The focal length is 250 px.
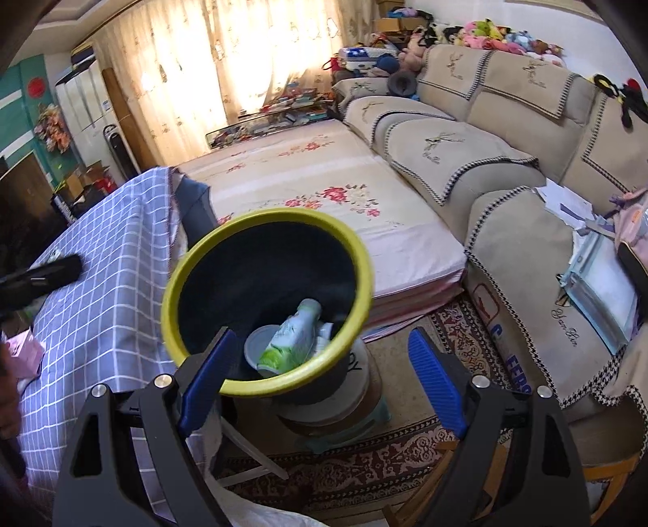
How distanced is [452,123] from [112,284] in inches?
54.02

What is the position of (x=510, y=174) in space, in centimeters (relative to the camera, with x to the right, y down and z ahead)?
(67.4, -32.5, 65.8)

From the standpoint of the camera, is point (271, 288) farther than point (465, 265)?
No

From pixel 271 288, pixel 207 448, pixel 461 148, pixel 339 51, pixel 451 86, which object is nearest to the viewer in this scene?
pixel 207 448

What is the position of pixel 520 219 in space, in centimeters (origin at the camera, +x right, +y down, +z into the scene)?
(54.5, -12.6, 51.6)

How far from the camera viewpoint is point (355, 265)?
0.245m

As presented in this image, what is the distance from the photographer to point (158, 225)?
329 mm

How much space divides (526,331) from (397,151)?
3.065ft

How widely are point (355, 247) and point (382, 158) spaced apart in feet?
4.275

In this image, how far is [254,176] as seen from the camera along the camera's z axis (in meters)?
1.447

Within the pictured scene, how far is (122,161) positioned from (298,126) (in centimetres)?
172.0

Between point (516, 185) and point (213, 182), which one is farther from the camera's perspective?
point (213, 182)

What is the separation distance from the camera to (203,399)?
0.071 m

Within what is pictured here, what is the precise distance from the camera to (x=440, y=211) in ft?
2.894

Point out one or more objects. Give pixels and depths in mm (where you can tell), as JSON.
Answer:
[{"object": "white cup", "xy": [259, 345]}, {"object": "stool", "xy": [348, 410], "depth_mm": 379}]

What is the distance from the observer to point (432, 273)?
2.510ft

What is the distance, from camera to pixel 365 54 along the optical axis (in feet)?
4.815

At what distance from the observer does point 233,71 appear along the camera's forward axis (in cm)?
182.4
